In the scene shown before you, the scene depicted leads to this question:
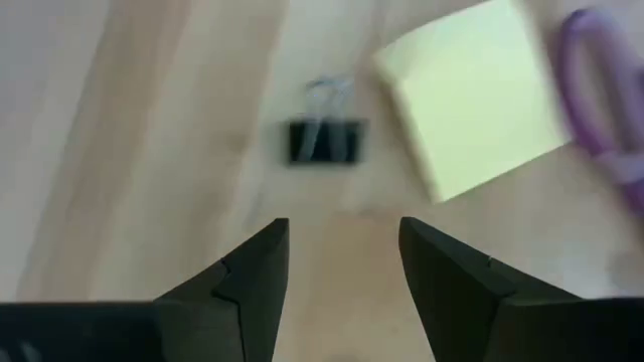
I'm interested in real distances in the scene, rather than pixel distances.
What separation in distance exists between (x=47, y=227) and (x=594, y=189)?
24.8 centimetres

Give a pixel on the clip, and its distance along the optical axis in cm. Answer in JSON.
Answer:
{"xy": [324, 139], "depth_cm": 14.6}

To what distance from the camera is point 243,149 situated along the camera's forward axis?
14.5 centimetres

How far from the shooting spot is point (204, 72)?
0.15 meters

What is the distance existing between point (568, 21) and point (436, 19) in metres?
0.07

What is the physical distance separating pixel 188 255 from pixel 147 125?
0.06m

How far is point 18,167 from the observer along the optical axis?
0.14m

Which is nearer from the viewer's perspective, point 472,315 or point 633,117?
point 472,315

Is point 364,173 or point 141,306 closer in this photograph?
point 141,306

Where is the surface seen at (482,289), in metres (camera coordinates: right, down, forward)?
(0.032, 0.021, 0.064)

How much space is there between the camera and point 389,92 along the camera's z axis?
0.503ft

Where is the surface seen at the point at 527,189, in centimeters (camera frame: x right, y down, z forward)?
(9.8, 0.4, 15.4)

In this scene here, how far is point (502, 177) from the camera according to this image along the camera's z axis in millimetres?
153

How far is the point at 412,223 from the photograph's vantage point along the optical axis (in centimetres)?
10.1

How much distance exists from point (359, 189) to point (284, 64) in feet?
0.22

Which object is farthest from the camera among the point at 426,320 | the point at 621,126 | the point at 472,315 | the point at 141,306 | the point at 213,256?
the point at 621,126

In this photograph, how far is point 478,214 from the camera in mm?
150

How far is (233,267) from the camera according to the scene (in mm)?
69
